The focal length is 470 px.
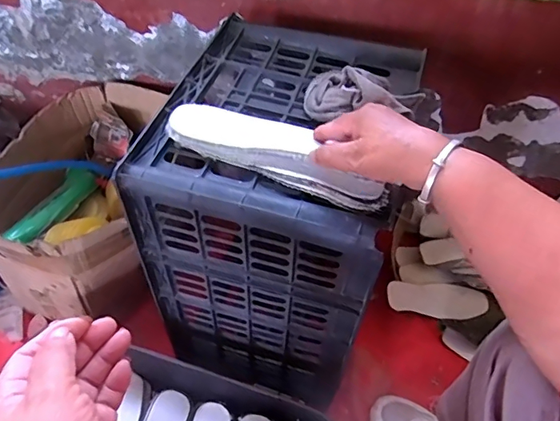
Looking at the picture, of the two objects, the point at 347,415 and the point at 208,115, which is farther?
the point at 347,415

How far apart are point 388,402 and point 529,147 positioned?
51.9 centimetres

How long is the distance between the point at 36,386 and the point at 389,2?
68.5 centimetres

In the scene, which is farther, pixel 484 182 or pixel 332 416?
pixel 332 416

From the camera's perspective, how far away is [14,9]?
83.9 cm

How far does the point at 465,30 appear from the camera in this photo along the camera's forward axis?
0.718 metres

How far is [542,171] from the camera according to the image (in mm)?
895

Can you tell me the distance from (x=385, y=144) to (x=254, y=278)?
0.249 metres

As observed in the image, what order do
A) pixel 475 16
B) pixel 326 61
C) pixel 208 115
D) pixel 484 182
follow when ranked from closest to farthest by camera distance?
pixel 484 182 < pixel 208 115 < pixel 326 61 < pixel 475 16

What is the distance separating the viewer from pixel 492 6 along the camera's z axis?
68.7cm

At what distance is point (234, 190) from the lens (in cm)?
44.8

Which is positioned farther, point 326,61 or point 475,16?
point 475,16

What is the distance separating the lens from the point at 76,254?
66.8 cm

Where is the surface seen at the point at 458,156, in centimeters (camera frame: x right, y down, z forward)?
(13.5, -4.1, 35.5)

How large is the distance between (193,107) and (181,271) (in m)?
0.219

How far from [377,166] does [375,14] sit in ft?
1.485

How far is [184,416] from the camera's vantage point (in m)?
0.674

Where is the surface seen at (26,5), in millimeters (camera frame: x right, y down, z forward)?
(-452, -367, 828)

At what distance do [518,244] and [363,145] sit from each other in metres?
0.131

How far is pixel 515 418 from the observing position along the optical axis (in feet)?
1.295

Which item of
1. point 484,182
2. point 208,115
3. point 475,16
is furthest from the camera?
point 475,16

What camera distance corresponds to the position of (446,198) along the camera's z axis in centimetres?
35.4

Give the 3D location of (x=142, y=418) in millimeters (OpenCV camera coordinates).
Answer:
(-200, 302, 677)
